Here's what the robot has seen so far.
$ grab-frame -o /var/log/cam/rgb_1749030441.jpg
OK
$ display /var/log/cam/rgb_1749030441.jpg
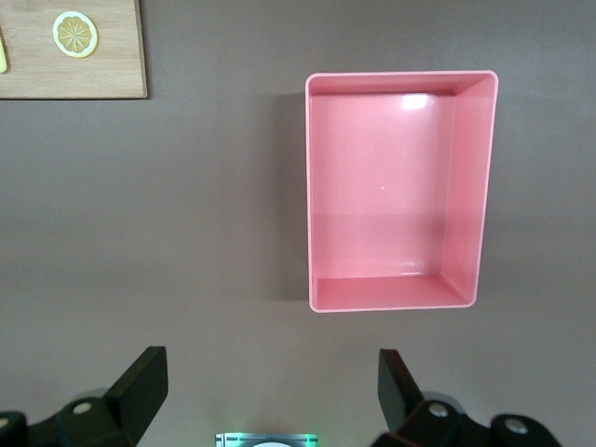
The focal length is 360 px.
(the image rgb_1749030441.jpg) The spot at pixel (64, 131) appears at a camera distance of 54.3 cm.
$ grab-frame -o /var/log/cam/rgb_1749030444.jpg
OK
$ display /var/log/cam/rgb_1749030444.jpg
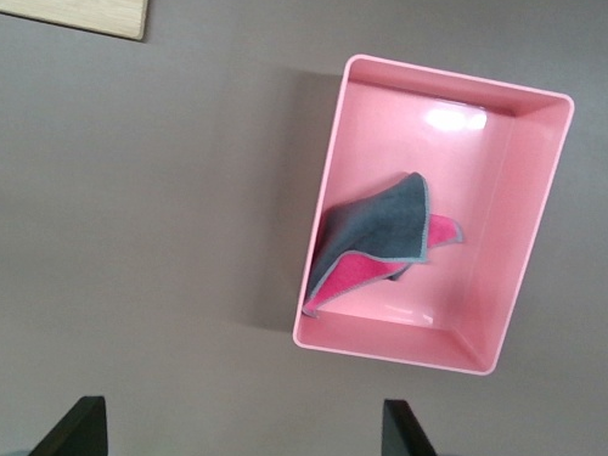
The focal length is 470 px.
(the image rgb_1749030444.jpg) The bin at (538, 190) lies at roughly 53.2 cm from the camera.
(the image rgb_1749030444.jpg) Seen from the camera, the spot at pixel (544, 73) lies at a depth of 58.7 cm.
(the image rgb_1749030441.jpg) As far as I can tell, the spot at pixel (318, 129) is 54.9 cm from the camera.
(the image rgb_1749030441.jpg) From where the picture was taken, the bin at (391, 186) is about 57.3 cm away.
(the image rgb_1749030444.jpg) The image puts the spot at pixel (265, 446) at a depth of 67.1 cm.
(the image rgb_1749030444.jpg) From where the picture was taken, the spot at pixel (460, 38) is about 57.3 cm away.
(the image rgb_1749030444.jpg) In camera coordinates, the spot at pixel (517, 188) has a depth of 57.1 cm.
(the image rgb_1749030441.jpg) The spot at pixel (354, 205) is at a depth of 57.9 cm.
